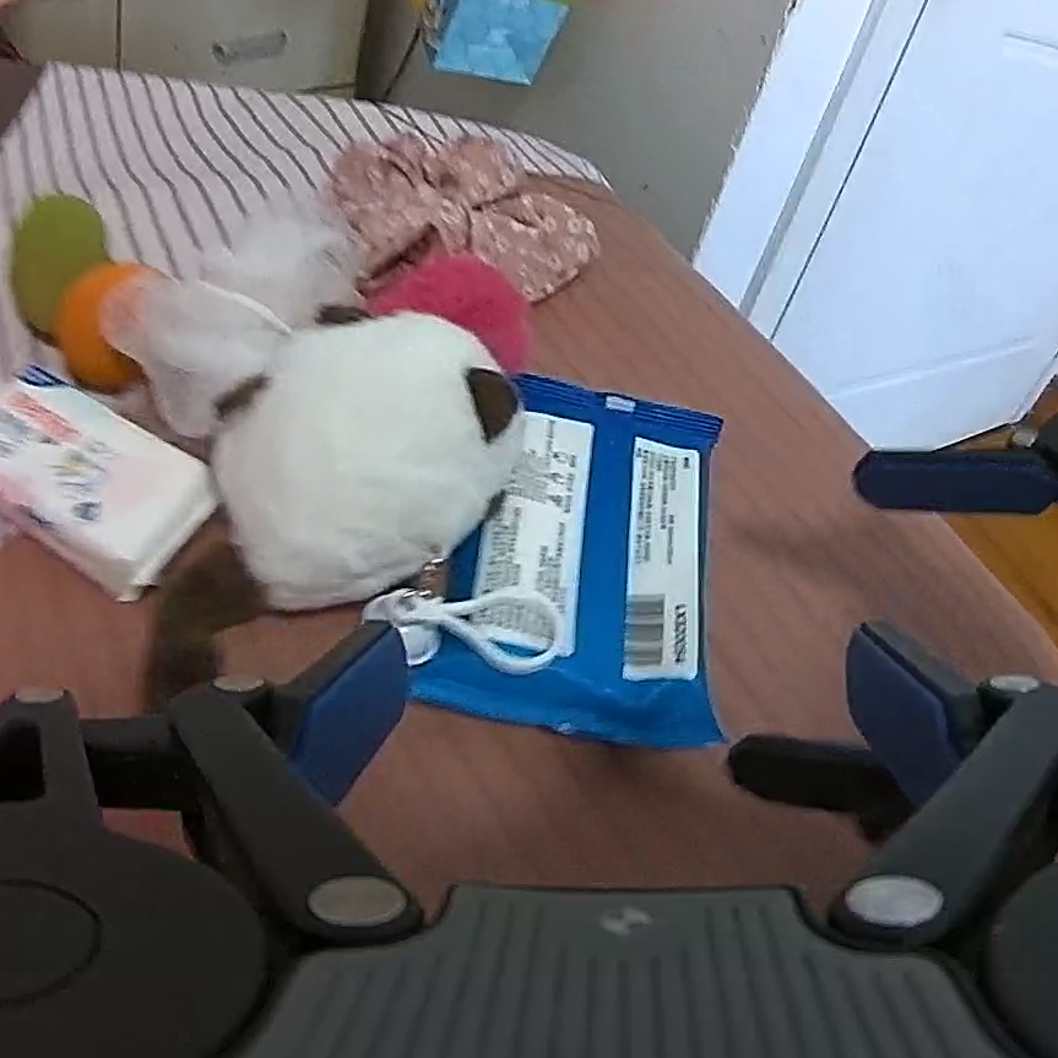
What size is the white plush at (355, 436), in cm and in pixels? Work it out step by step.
Physical size ~ 6.7 cm
Edge pixels: (303, 331), (421, 567)
Size in pixels = sqrt((421 - 303)**2 + (567 - 331)**2) = 264 px
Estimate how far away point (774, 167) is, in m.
0.75
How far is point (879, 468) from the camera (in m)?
0.24
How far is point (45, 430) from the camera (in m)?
0.23
